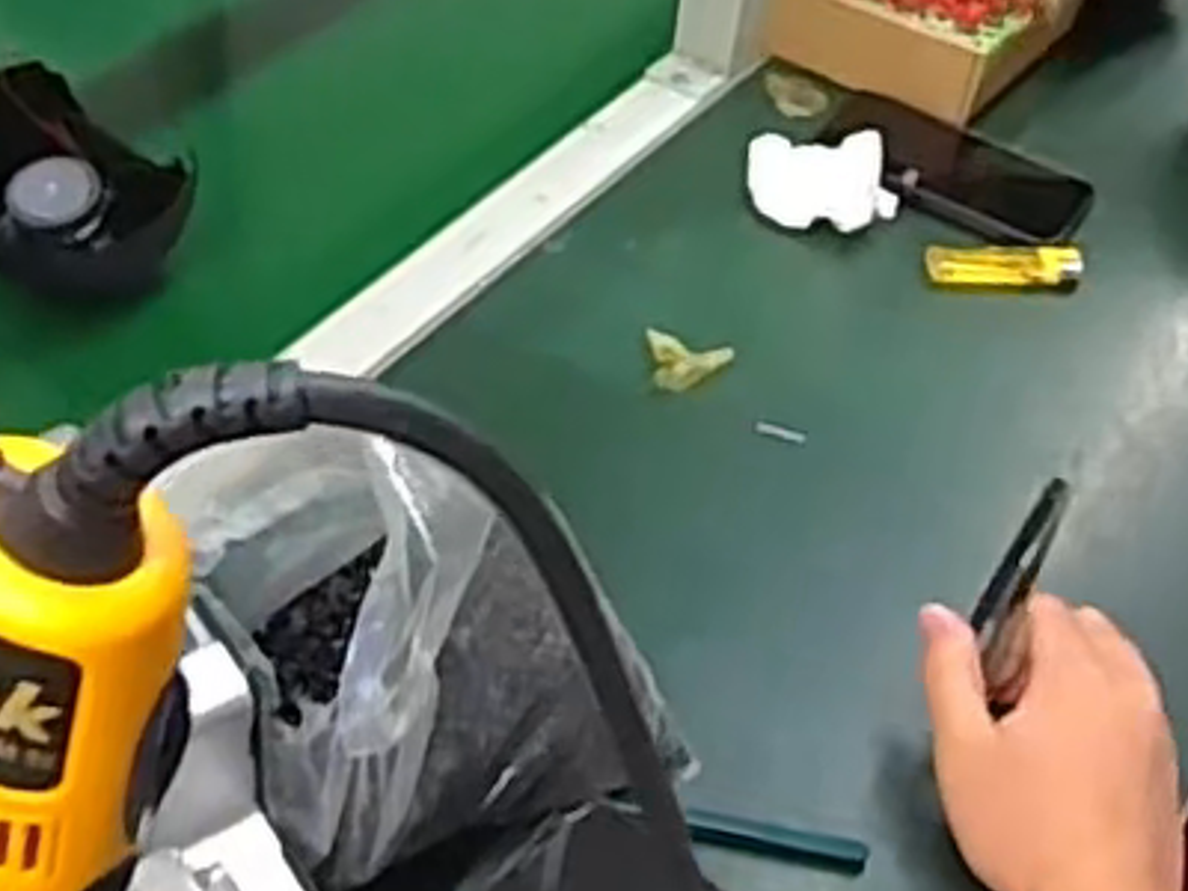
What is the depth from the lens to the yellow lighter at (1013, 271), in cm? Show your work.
Opposite edges: (923, 268), (1083, 268)
Physical span across the line of sight ≈ 8.3 cm
Span in the image = 1083 - 923 = 160 px
Focal length ≈ 1690 px
Distance = focal length * physical span / span in the image = 1690 * 8.3 / 160 = 87.7 cm
